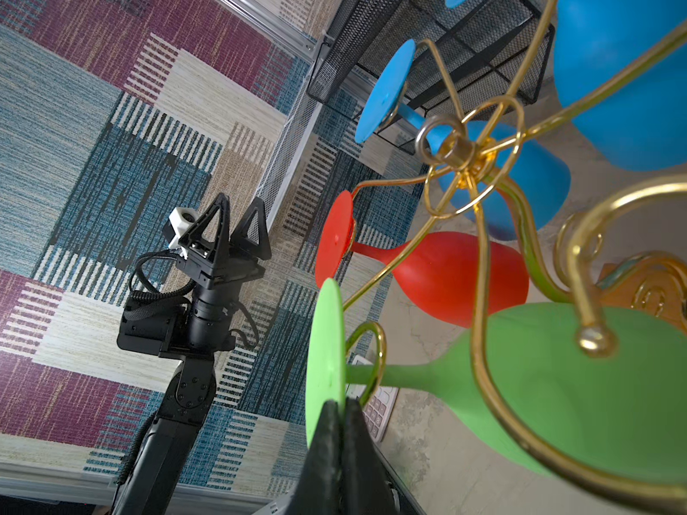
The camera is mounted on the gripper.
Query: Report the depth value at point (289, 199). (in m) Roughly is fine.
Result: 0.74 m
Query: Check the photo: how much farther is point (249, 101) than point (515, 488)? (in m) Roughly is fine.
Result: 0.34 m
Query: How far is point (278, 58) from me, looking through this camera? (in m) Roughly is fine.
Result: 0.71 m
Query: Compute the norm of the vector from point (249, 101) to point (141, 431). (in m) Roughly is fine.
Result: 0.65 m
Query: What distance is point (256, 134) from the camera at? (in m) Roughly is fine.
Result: 0.70 m
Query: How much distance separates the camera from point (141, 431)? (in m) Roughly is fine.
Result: 0.38 m
